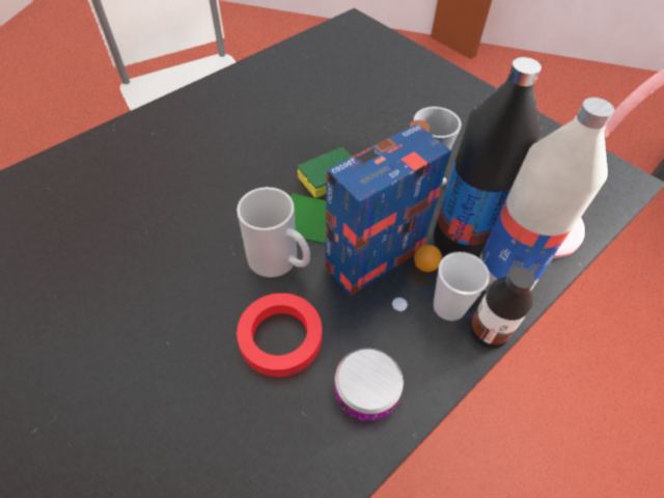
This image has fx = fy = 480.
### How much farther from the viewer is the point at (x=611, y=289) than the bottle near (x=503, y=308)?
1.257 m

### Along the viewing direction, how far away is the point at (x=499, y=321)?
0.610 m

### The point at (x=56, y=105) and the point at (x=427, y=202): which of them is farther from the lens?
the point at (x=56, y=105)

### Where along the depth axis is the point at (x=194, y=40), counting from the camera?
1.817 m

### whether the point at (x=576, y=242) is farther from the viewer than the point at (x=341, y=371)
(Y/N)
Y

### How far is the bottle near (x=503, y=308) from the box near (x=382, y=205)?
0.194 m

### How far is the box near (x=382, y=205) from where the picture was taken?
0.586 m

